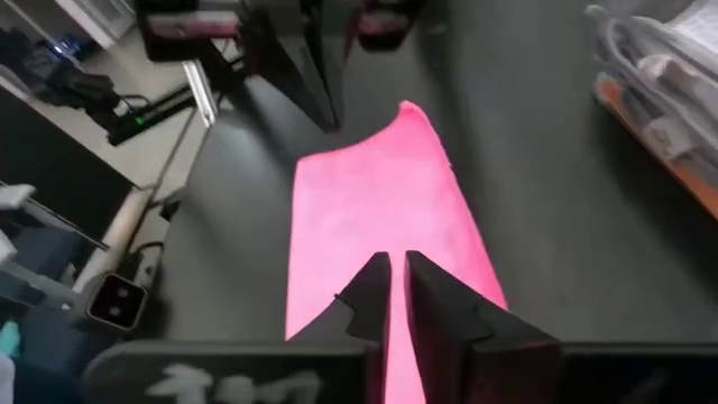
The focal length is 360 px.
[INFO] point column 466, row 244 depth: 230 mm
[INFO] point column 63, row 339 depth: 962 mm
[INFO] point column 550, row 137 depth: 259 mm
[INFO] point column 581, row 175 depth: 230 mm
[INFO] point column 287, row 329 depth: 252 mm
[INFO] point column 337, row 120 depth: 216 mm
